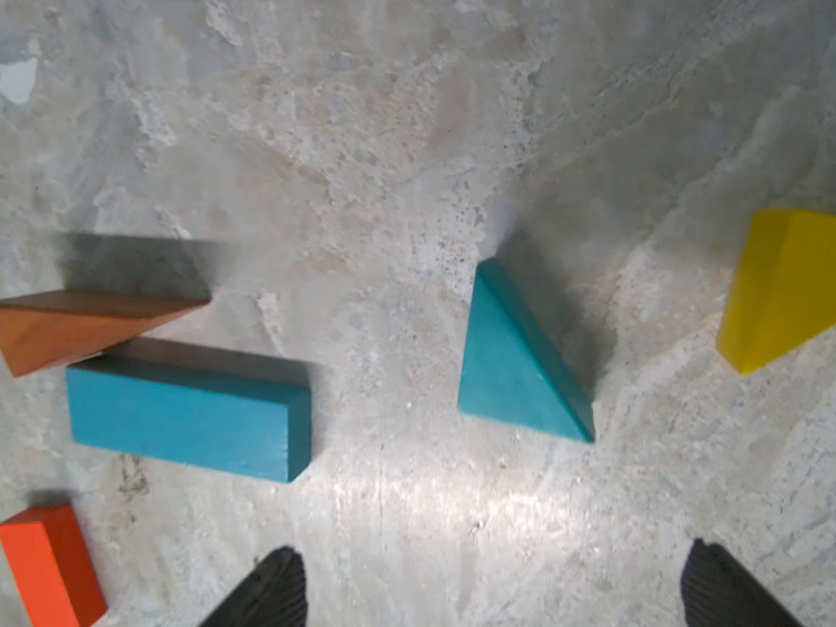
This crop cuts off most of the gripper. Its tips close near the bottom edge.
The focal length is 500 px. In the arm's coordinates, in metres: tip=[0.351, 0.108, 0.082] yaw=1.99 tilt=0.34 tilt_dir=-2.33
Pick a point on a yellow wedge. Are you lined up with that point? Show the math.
Yellow wedge: pixel (819, 279)
Where the gripper would land: (519, 449)
Gap right in the image ≈ 0.074 m
Gap up in the image ≈ 0.058 m
Image right, in the arm's axes = (cos(yaw), sin(yaw)) = (cos(1.99), sin(1.99)) = (-0.407, 0.913)
Image up, in the arm's axes = (-sin(yaw), cos(yaw)) = (-0.913, -0.407)
Move = gap right × image right + gap up × image up = 0.074 × (-0.407, 0.913) + 0.058 × (-0.913, -0.407) = (-0.083, 0.044) m
Target = tip + move = (0.351, 0.108) + (-0.083, 0.044) = (0.268, 0.152) m
Length of the move = √((-0.083)² + 0.044²) = 0.094 m
Lined up (within 0.02 m)? 0.094 ≥ 0.02, so no
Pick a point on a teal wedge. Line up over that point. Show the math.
Teal wedge: pixel (522, 365)
Where the gripper would land: (519, 449)
Gap right in the image ≈ 0.002 m
Gap up in the image ≈ 0.033 m
Image right, in the arm's axes = (cos(yaw), sin(yaw)) = (cos(1.99), sin(1.99)) = (-0.407, 0.913)
Image up, in the arm's axes = (-sin(yaw), cos(yaw)) = (-0.913, -0.407)
Move = gap right × image right + gap up × image up = 0.002 × (-0.407, 0.913) + 0.033 × (-0.913, -0.407) = (-0.031, -0.012) m
Target = tip + move = (0.351, 0.108) + (-0.031, -0.012) = (0.320, 0.096) m
Length of the move = √((-0.031)² + (-0.012)²) = 0.033 m
Lined up to begin with (within 0.02 m)? 0.033 ≥ 0.02, so no
